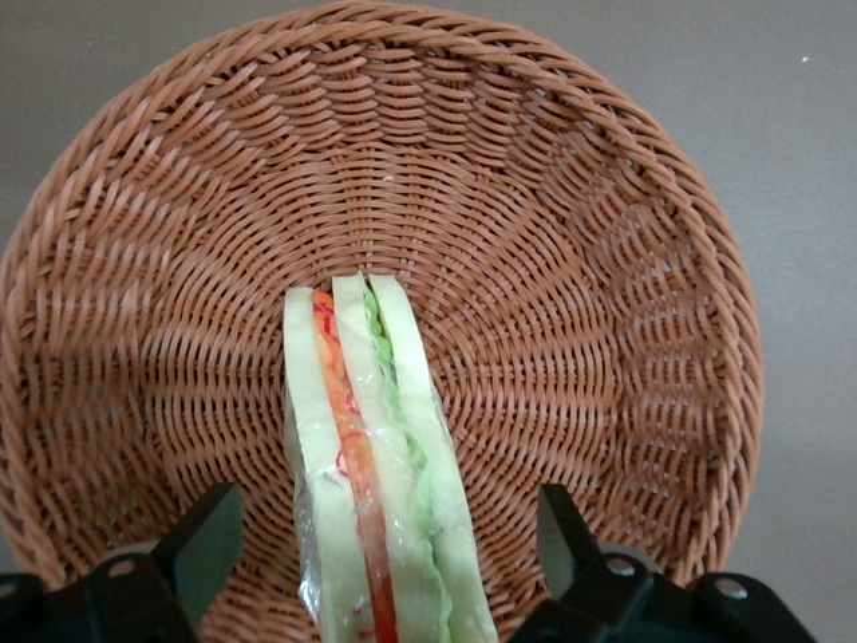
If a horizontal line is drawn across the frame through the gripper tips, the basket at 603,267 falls above it.
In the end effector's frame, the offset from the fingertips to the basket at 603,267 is 9 centimeters right, 7 centimeters up and 8 centimeters forward.
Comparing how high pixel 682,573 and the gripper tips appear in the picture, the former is lower.
